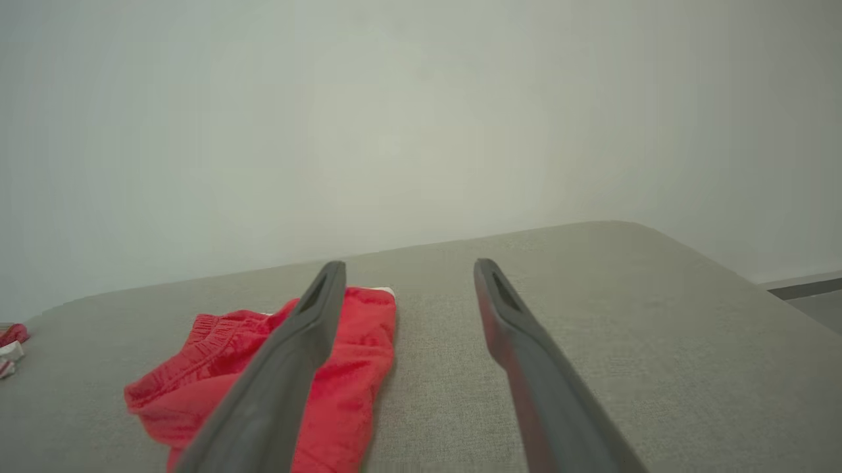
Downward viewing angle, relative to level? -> About 23°
